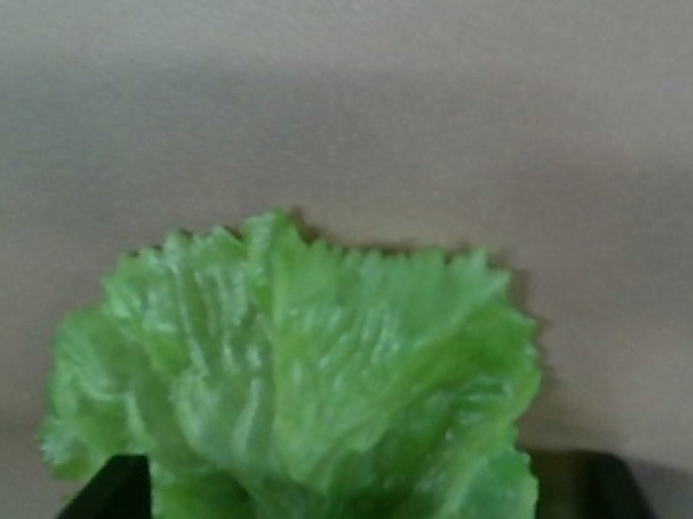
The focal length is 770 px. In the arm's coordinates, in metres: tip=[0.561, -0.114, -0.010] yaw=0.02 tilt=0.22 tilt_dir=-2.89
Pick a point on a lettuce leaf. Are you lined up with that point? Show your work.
Lettuce leaf: at (323, 399)
Where the gripper would land: (376, 478)
Offset right in the picture: about 0.000 m
Offset up in the picture: about 0.030 m
Picture right, in the arm's axes = (cos(yaw), sin(yaw)) = (cos(0.02), sin(0.02)) = (1.000, 0.020)
Picture up, in the arm's axes = (-sin(yaw), cos(yaw)) = (-0.020, 1.000)
Move = offset right * picture right + offset up * picture up = 0.000 * (1.000, 0.020) + 0.030 * (-0.020, 1.000) = (-0.001, 0.030) m
New position = tip + move = (0.561, -0.114) + (-0.001, 0.030) = (0.560, -0.084) m
Distance to move = sqrt((-0.001)^2 + 0.030^2) = 0.030 m
Lined up (within 0.02 m)? 0.030 >= 0.02, so no
